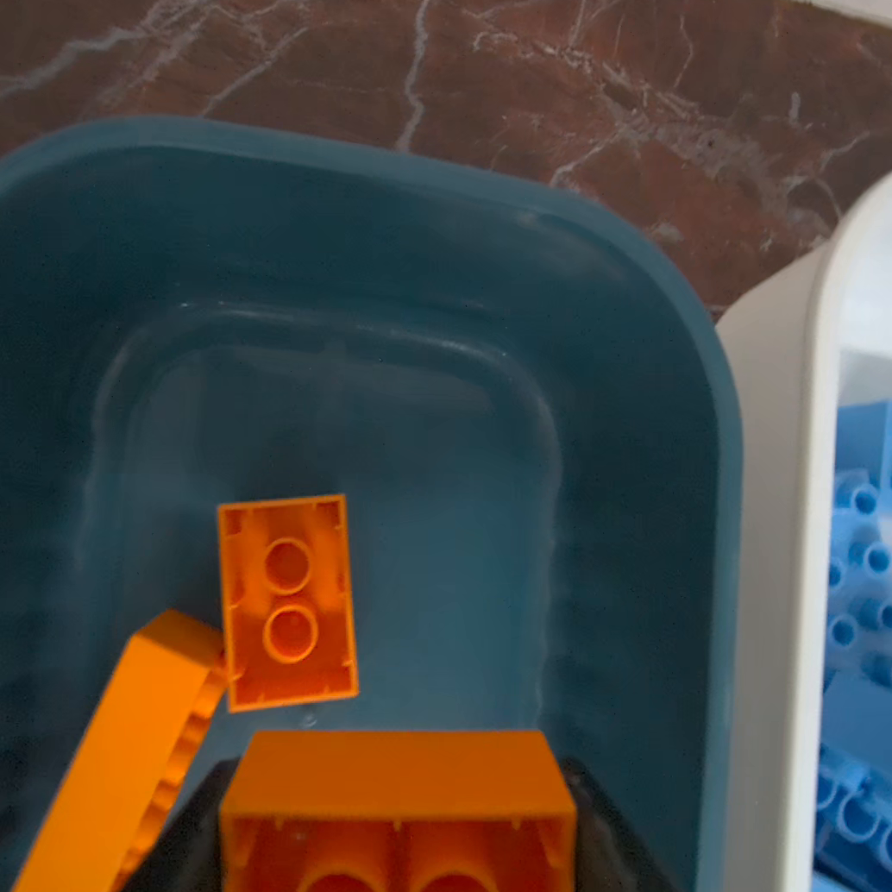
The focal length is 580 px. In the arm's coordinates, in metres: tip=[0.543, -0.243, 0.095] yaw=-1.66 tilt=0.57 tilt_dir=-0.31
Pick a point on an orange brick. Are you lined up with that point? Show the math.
Orange brick: pixel (397, 844)
Spot straight below the gripper: (393, 800)
Error right in the image ≈ -0.002 m
Error up in the image ≈ 0.003 m
Image right, in the arm's axes = (cos(yaw), sin(yaw)) = (cos(-1.66), sin(-1.66)) = (-0.089, -0.996)
Image up, in the arm's axes = (-sin(yaw), cos(yaw)) = (0.996, -0.089)
Move = error right × image right + error up × image up = -0.002 × (-0.089, -0.996) + 0.003 × (0.996, -0.089) = (0.003, 0.002) m
Target = tip + move = (0.543, -0.243) + (0.003, 0.002) = (0.546, -0.241) m
Length of the move = √(0.003² + 0.002²) = 0.004 m
Lined up (within 0.02 m)? 0.004 < 0.02, so yes
